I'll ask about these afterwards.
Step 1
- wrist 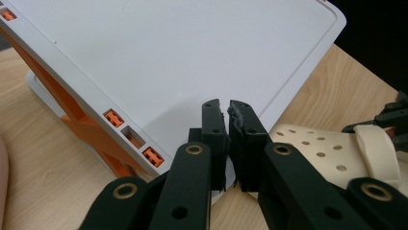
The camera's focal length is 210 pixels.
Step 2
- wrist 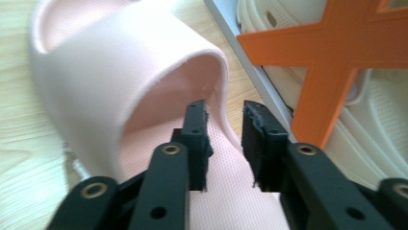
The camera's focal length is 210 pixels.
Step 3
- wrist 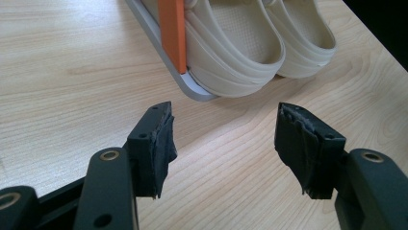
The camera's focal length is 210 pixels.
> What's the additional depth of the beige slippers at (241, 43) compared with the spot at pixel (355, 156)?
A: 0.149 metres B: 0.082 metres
A
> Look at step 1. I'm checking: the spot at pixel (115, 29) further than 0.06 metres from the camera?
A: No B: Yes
B
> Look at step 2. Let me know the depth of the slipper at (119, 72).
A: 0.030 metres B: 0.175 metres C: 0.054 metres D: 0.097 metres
D
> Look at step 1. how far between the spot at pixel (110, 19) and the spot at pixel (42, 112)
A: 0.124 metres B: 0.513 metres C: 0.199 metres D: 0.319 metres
C
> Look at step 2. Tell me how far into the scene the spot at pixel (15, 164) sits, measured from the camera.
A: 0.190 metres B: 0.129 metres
B
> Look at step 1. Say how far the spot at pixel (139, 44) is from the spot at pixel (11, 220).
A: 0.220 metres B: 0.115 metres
A
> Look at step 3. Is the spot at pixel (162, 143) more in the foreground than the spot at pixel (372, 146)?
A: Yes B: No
A
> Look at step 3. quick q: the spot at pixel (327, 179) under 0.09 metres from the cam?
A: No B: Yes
B
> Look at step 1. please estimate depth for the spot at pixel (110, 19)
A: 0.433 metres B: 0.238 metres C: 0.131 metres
C
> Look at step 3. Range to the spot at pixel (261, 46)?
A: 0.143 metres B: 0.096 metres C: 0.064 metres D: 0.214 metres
D
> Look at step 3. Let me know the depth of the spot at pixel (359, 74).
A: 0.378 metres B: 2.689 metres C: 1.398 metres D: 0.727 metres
A
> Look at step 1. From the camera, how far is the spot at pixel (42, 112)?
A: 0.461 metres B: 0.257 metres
B
